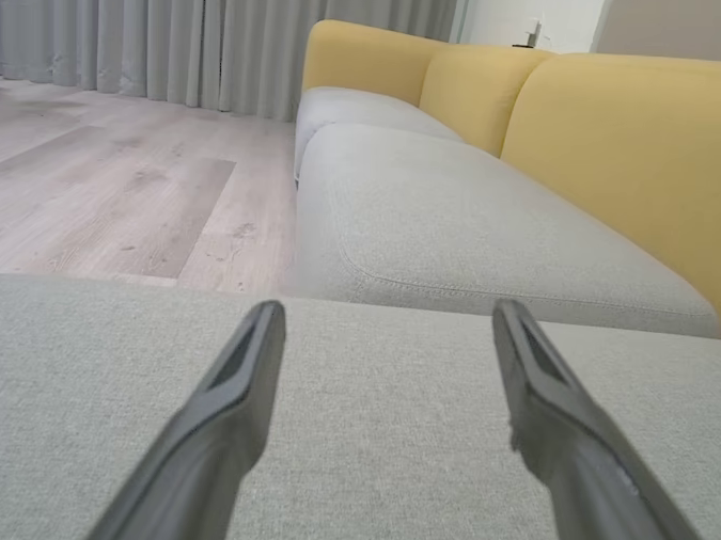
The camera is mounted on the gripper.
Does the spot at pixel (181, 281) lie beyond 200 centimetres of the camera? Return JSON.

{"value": false}

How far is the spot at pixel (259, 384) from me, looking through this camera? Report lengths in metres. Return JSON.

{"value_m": 0.085}

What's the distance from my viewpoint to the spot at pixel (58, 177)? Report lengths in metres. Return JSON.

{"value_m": 1.738}

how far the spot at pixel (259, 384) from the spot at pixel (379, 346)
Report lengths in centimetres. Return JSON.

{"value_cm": 28.8}

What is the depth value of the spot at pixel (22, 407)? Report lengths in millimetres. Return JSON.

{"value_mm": 263}

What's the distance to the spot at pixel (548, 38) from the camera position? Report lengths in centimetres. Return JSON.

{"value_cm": 207.2}

